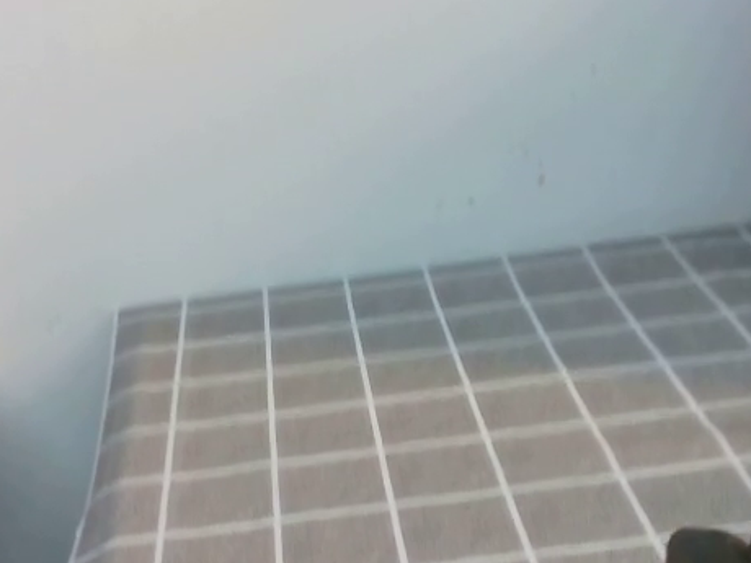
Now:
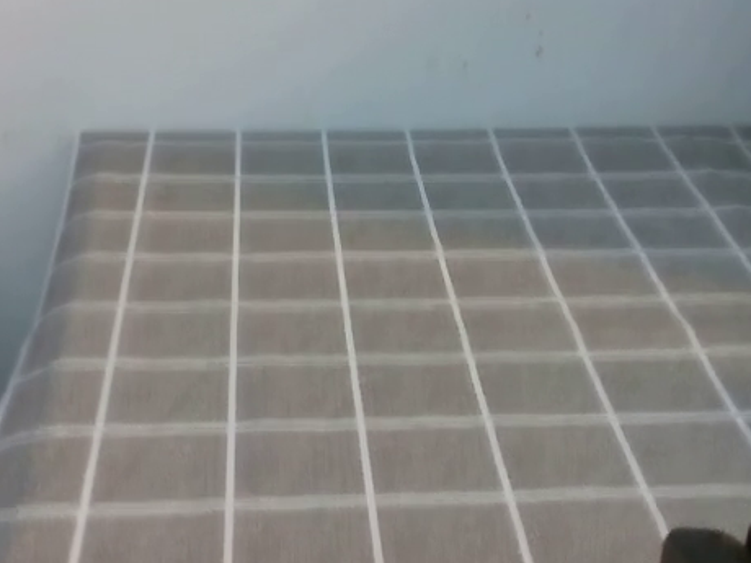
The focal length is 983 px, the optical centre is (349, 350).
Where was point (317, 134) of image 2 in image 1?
[339, 282]
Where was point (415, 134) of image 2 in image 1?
[433, 270]
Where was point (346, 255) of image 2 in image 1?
[377, 400]
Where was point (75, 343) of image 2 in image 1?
[126, 521]
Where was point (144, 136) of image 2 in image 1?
[177, 305]
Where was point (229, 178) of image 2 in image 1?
[259, 337]
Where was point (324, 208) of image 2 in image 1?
[352, 355]
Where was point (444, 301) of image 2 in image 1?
[476, 435]
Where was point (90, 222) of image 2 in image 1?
[133, 397]
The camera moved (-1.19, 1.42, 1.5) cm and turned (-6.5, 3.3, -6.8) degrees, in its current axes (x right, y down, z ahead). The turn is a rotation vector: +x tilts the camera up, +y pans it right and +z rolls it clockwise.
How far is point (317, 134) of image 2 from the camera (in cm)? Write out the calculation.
Same point in image 1: (339, 282)
Lens distortion: small
Corrected for the turn = (339, 282) rotated by (6.5, -3.3, 6.8) degrees = (297, 164)
Disparity in y = 164 - 134 = 30 px
Pixels from centre = 164 - 350 = -186 px
Depth = (focal length * move down - pixels from centre * move ahead) / disparity = (983 * 1.42 - (-186) * 1.5) / 30 = (1395.86 - (-279)) / 30 = 1674.86 / 30 = 55.8 cm
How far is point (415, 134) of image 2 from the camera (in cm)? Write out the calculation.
Same point in image 1: (433, 270)
Lens distortion: small
Corrected for the turn = (433, 270) rotated by (6.5, -3.3, 6.8) degrees = (393, 164)
Disparity in y = 164 - 134 = 30 px
Pixels from centre = 164 - 350 = -186 px
Depth = (focal length * move down - pixels from centre * move ahead) / disparity = (983 * 1.42 - (-186) * 1.5) / 30 = (1395.86 - (-279)) / 30 = 1674.86 / 30 = 55.8 cm
